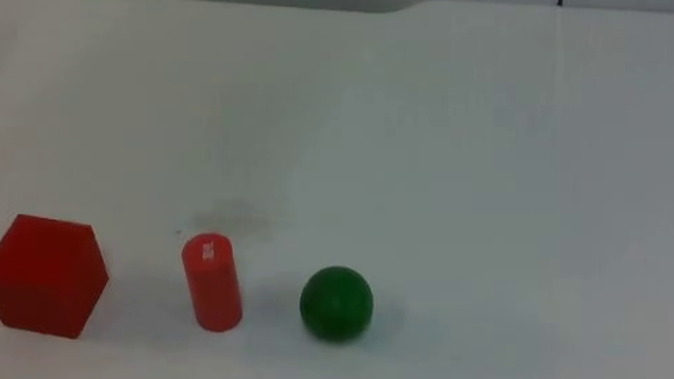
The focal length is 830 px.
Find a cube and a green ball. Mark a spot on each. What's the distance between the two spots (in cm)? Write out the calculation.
Cube: at (44, 274), depth ~ 47.2 cm
Green ball: at (337, 303), depth ~ 47.0 cm
Offset across the image ~ 16.6 cm
Depth offset = 47.2 - 47.0 = 0.2 cm
Total distance = sqrt(offset across the image**2 + depth offset**2) = sqrt(16.6**2 + 0.2**2) = 16.6 cm
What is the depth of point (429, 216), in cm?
56.3
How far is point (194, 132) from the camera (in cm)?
62.5
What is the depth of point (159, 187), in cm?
58.4
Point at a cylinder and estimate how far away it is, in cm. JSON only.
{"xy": [211, 282], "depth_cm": 46.9}
